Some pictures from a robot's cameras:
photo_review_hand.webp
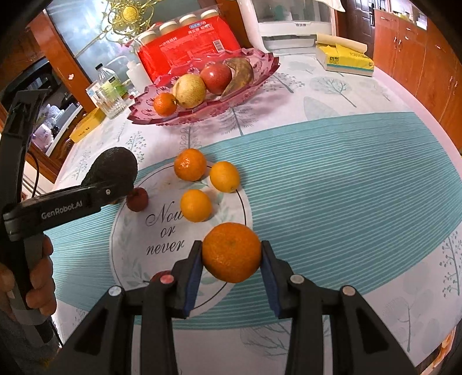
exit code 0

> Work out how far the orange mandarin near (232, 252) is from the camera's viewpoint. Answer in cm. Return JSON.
{"result_cm": 9.3}
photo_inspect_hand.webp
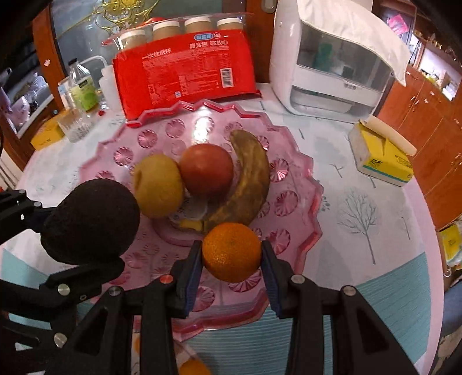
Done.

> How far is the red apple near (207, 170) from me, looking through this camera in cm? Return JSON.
{"result_cm": 17.6}
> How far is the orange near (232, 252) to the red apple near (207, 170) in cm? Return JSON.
{"result_cm": 10.1}
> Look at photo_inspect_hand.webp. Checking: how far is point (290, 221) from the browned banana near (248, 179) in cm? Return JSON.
{"result_cm": 5.8}
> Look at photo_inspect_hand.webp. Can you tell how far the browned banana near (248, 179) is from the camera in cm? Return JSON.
{"result_cm": 17.5}
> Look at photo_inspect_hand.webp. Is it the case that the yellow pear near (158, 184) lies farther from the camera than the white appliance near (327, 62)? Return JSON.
{"result": false}
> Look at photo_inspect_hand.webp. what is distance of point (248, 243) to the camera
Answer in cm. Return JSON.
{"result_cm": 9.8}
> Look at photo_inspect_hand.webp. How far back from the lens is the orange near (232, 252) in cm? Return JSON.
{"result_cm": 9.3}
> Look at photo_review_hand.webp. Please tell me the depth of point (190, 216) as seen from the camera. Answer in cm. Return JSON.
{"result_cm": 17.2}
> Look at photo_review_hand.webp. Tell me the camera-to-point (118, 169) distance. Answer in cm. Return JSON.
{"result_cm": 16.0}
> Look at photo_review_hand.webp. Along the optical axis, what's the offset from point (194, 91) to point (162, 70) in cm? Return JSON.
{"result_cm": 12.5}
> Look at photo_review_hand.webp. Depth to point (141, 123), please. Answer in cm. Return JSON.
{"result_cm": 21.5}
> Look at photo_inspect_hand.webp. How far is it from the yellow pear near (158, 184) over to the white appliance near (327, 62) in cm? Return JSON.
{"result_cm": 34.0}
